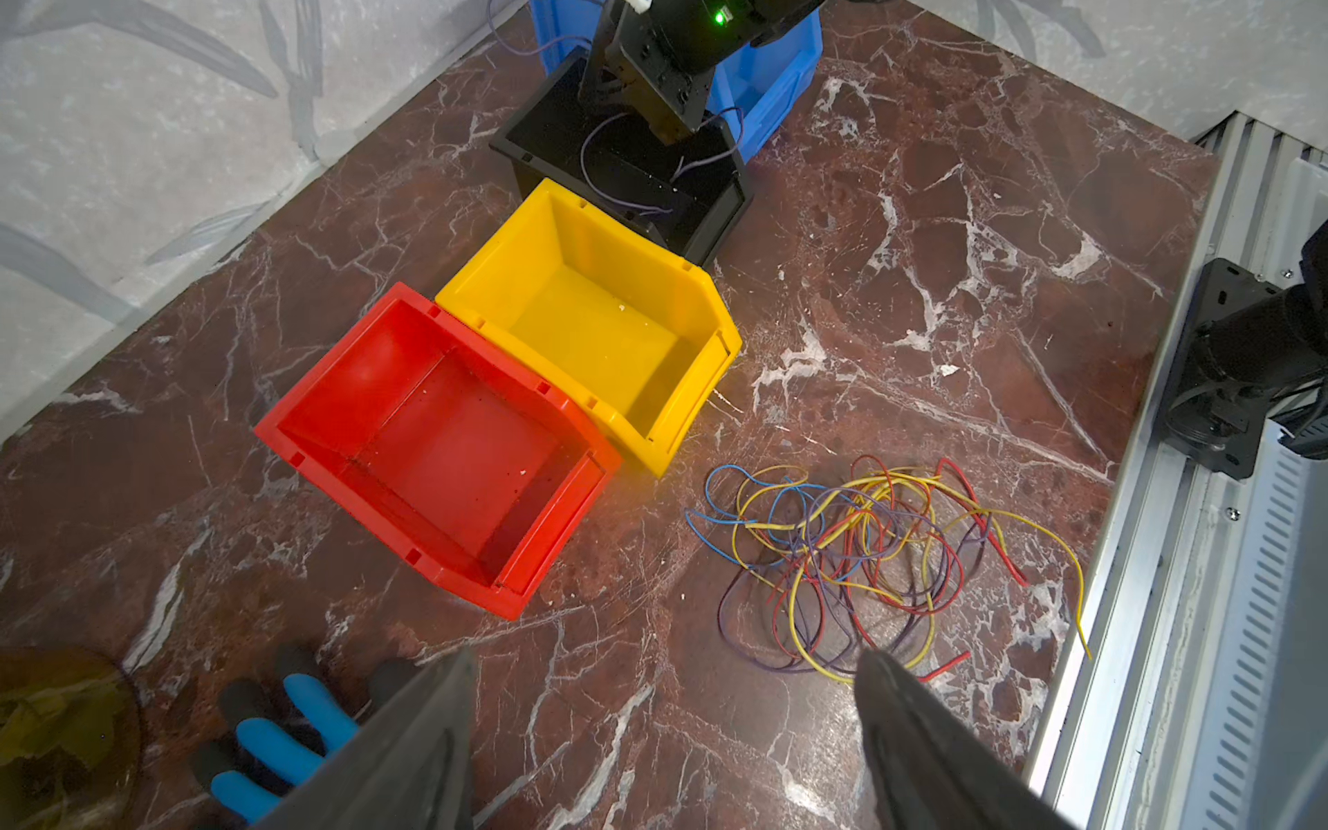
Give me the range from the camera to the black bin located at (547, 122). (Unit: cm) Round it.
38 centimetres, roughly.
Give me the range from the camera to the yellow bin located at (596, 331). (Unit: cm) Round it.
39 centimetres, roughly.
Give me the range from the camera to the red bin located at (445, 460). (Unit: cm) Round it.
35 centimetres, roughly.
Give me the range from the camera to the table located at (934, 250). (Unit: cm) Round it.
44 centimetres, roughly.
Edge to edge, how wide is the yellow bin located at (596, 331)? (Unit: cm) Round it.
Just about 12 centimetres.
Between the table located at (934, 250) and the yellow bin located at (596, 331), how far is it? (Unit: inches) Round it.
Somewhere around 13 inches.
